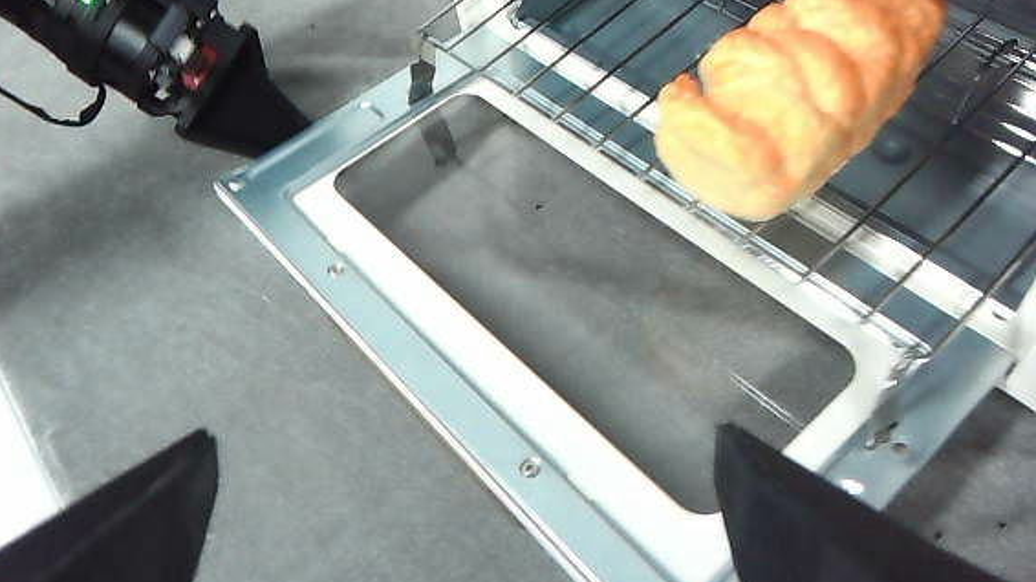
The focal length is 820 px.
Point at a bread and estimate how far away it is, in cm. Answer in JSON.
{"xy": [798, 88], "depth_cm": 26.4}
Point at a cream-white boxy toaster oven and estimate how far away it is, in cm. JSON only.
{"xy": [484, 220], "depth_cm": 41.6}
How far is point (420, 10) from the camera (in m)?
0.527
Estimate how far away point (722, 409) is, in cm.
33.6
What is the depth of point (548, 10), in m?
0.431
